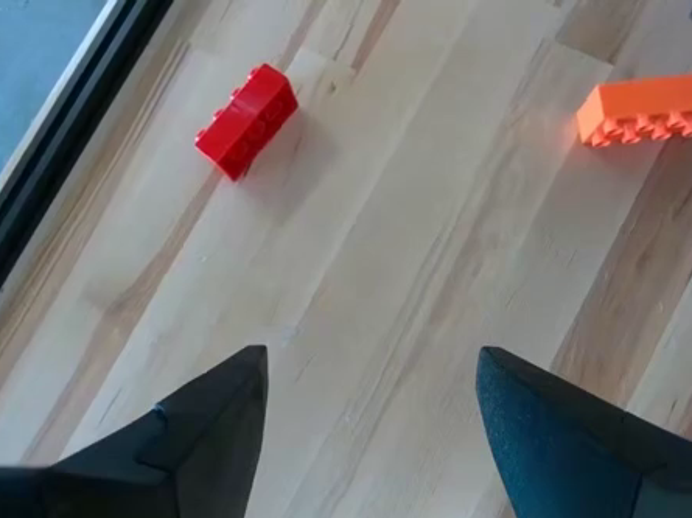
Q: To drag the red block seen at (240, 133) away from the orange block seen at (650, 108), should I pull it leftward in the picture?
A: yes
Q: From which side should air be blown at the red block seen at (240, 133) to move it away from the photo's middle, right or left?
A: right
Q: Suppose two copies of the orange block seen at (650, 108) slid sideways at the same speed in opposite directions. Which way, left or right, is the one that exits the photo first going?
A: right
